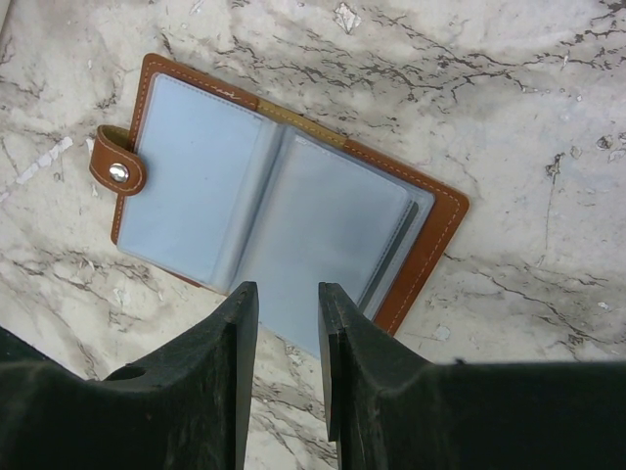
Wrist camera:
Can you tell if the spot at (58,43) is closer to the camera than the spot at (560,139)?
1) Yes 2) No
2
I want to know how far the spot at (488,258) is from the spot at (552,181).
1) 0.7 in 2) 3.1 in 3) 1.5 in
3
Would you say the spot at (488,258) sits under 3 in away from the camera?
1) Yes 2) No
2
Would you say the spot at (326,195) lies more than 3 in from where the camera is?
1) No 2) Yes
2
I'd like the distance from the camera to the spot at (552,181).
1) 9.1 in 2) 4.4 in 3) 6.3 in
3
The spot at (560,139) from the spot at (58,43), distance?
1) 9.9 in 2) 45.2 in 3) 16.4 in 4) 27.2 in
1
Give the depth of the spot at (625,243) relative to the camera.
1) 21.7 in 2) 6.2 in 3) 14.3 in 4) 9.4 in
2
